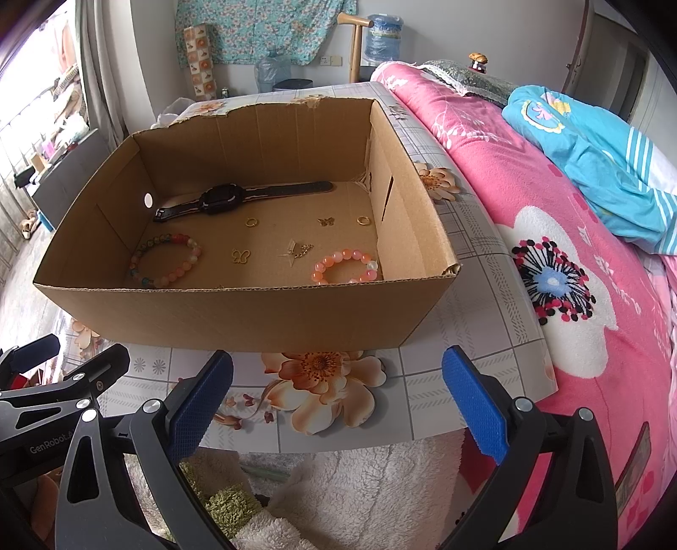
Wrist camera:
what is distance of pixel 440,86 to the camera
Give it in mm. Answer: Maybe 528 millimetres.
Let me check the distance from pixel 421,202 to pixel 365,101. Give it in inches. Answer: Roughly 6.5 inches in a straight line.
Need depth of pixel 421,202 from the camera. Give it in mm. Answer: Pixel 421,202 sits about 137 millimetres away.
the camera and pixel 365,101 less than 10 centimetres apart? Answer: No
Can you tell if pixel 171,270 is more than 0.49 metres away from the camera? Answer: No
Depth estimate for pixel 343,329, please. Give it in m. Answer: Estimated at 0.154 metres.
